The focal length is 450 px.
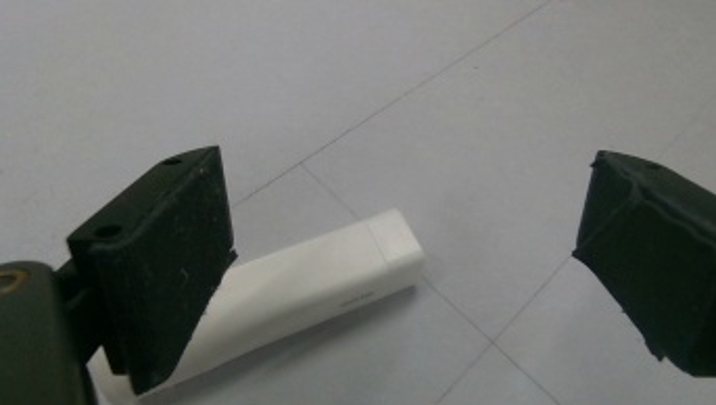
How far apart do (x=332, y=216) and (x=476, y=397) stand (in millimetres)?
74

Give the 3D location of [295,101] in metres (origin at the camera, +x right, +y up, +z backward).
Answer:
(-0.026, 0.042, -0.191)

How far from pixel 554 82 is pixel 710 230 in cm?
15.5

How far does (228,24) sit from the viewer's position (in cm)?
21.9

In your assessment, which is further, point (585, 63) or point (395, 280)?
point (585, 63)

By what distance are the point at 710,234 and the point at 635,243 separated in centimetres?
1.5

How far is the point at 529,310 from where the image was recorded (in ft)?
0.459

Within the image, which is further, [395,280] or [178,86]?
[178,86]

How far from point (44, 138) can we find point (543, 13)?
23.2 cm

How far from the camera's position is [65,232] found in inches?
6.02

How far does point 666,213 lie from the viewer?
0.070m

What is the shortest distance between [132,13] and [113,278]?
0.649ft

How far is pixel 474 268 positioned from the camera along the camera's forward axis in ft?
0.486

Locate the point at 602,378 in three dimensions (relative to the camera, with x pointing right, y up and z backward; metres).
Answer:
(0.072, -0.052, -0.128)

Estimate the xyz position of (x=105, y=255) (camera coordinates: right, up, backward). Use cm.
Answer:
(-3.6, -0.8, -6.6)

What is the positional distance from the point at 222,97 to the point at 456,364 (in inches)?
5.45

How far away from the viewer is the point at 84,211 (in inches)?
6.20

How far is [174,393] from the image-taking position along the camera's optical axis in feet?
0.409

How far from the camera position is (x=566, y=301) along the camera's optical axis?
142 mm

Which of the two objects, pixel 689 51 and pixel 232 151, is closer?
pixel 232 151

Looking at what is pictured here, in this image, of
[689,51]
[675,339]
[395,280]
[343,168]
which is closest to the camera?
[675,339]

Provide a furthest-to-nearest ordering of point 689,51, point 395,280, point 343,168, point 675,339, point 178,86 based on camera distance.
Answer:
point 689,51 > point 178,86 > point 343,168 > point 395,280 > point 675,339

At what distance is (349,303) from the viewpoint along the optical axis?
13.0 cm
